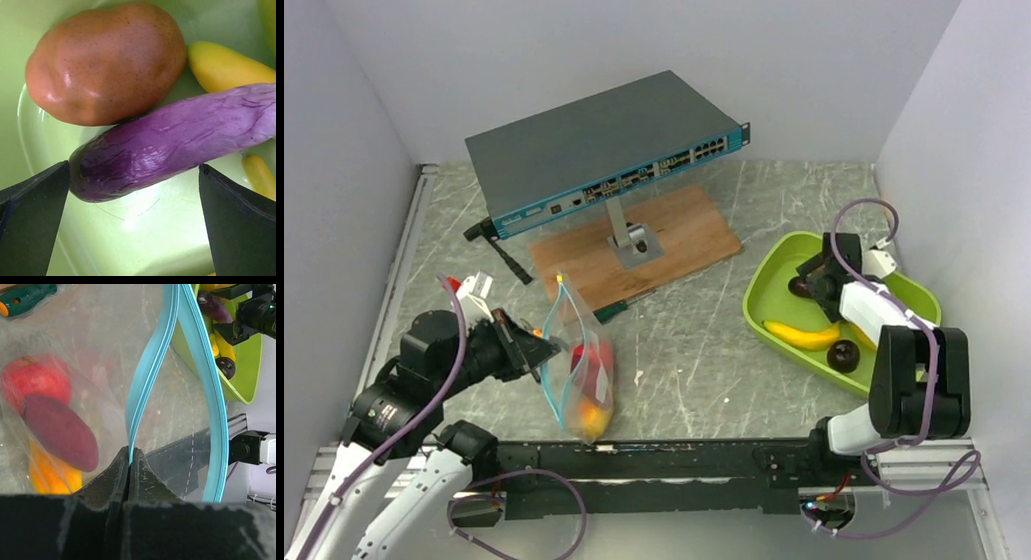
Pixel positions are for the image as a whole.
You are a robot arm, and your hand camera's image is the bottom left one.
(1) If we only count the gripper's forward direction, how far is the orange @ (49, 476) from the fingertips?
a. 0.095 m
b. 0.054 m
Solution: b
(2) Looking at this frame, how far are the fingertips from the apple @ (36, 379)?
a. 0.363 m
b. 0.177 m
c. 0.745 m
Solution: b
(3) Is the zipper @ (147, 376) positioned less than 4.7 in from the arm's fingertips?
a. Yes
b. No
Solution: a
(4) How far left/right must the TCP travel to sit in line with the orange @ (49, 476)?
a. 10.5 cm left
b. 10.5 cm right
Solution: a
